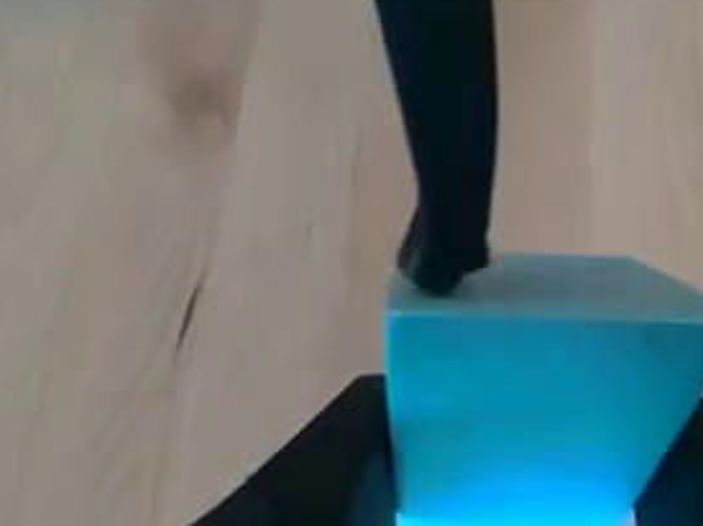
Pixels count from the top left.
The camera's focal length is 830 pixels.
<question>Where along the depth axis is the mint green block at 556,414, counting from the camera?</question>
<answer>8.1 cm</answer>
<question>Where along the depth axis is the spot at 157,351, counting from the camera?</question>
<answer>29.0 cm</answer>
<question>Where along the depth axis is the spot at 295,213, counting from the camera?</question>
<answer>31.7 cm</answer>
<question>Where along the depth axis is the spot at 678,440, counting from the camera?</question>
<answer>8.7 cm</answer>
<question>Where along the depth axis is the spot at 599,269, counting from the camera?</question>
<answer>8.8 cm</answer>
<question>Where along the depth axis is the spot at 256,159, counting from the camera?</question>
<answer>32.7 cm</answer>
